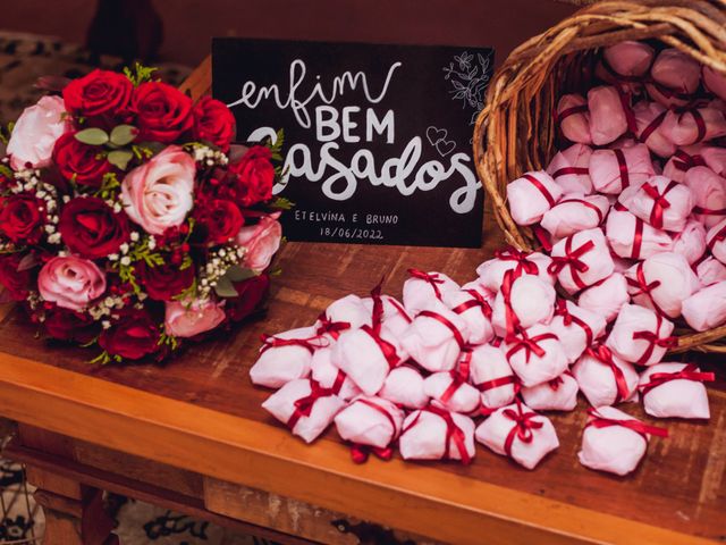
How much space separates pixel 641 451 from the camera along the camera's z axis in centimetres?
111

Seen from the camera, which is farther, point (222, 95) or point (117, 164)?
point (222, 95)

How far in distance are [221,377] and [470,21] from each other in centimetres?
231

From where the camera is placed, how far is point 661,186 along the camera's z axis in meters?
1.23

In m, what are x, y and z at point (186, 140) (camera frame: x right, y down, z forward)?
(-0.23, -0.17, 1.19)

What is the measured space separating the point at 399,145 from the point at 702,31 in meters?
0.51

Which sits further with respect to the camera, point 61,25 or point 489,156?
point 61,25

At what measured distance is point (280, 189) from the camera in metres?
1.40

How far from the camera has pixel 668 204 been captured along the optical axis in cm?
122

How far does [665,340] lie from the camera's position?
1.19m

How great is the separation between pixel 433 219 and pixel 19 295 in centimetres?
61

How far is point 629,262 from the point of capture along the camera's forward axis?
129cm

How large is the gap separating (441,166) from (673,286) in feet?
1.28

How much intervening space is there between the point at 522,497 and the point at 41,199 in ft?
2.26

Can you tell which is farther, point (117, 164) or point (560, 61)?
point (560, 61)

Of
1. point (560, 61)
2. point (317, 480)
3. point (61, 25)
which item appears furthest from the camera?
point (61, 25)

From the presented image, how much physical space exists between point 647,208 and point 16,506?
1.47m

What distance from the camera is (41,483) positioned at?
4.54 ft

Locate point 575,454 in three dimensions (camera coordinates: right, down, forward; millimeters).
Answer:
(260, 223, 1137)

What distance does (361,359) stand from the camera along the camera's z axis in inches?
44.7

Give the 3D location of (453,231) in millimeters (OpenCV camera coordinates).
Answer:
(140, -64, 1441)

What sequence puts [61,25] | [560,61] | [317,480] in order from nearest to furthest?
[317,480] < [560,61] < [61,25]

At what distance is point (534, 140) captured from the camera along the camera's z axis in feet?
4.51
